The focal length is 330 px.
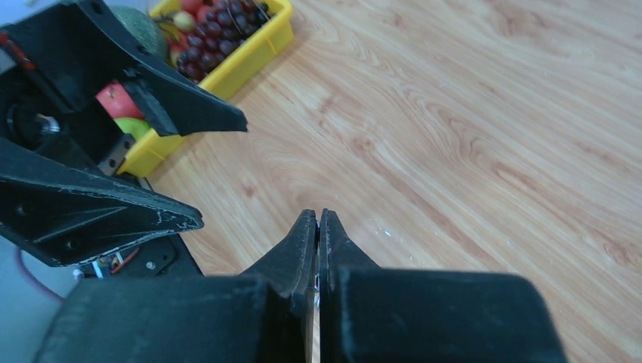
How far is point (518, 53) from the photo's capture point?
43.1 centimetres

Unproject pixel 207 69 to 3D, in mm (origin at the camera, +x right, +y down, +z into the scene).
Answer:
(-164, -164, 480)

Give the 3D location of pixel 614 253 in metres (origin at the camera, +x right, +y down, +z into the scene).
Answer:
(0.294, 0.074, 0.319)

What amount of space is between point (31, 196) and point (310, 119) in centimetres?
35.9

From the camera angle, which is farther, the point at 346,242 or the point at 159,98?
the point at 159,98

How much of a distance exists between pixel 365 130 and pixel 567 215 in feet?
0.819

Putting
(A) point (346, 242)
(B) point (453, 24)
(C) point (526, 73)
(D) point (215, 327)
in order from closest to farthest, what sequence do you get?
1. (D) point (215, 327)
2. (A) point (346, 242)
3. (C) point (526, 73)
4. (B) point (453, 24)

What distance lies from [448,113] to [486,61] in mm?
96

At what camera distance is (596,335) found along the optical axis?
0.299 meters

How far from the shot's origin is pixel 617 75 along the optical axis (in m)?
0.387

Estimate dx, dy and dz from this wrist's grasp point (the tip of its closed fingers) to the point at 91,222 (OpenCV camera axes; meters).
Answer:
(-0.109, 0.004, 0.015)

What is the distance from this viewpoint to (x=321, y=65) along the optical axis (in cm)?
51.3

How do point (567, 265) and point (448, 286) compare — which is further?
point (567, 265)

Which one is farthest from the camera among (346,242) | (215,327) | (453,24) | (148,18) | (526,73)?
(148,18)

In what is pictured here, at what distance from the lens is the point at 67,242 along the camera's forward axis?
0.564 ft

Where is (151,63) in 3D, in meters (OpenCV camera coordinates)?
(-0.110, -0.076, 0.213)

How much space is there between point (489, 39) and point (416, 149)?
19.8 centimetres

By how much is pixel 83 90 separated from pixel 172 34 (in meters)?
0.452

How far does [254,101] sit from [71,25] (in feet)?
1.082

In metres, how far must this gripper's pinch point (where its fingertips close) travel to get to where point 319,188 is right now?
0.282

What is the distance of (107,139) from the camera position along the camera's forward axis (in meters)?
0.229

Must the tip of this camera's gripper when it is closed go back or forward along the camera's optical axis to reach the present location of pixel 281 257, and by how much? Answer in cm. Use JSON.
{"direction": "back", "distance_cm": 5.8}

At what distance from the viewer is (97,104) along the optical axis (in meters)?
0.220

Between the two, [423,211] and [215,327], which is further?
[423,211]

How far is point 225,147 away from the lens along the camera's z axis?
49.8 cm

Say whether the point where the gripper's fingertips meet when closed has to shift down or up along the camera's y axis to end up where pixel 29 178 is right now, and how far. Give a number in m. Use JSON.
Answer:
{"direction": "up", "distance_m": 0.018}

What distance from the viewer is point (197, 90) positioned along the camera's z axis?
8.65 inches
